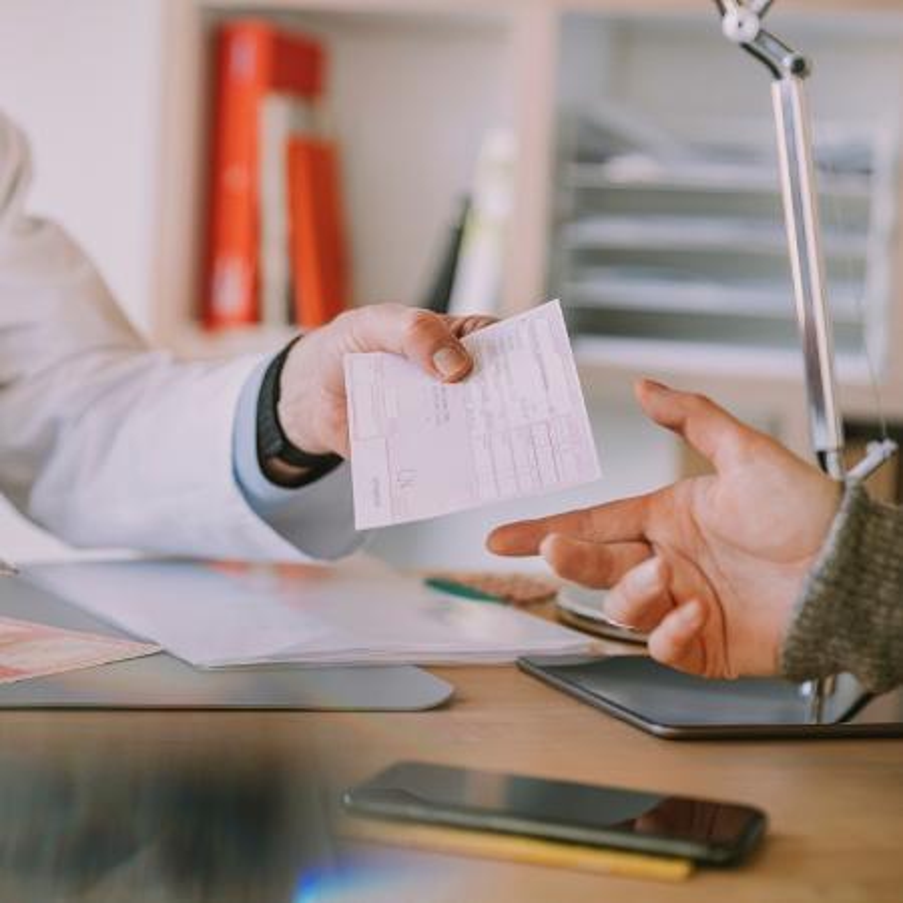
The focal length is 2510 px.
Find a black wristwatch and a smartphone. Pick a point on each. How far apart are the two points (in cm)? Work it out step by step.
Black wristwatch: pixel (277, 434), depth ~ 140.3 cm
Smartphone: pixel (560, 811), depth ~ 99.4 cm
Gap across the image ~ 20.7 cm
Depth gap = 140.3 - 99.4 = 40.9 cm
Total distance = sqrt(gap across the image**2 + depth gap**2) = sqrt(20.7**2 + 40.9**2) = 45.8 cm
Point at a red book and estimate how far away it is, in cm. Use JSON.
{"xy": [239, 157], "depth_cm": 218.6}
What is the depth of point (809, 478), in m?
1.073
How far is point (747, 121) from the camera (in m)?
2.205
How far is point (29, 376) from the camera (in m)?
1.577
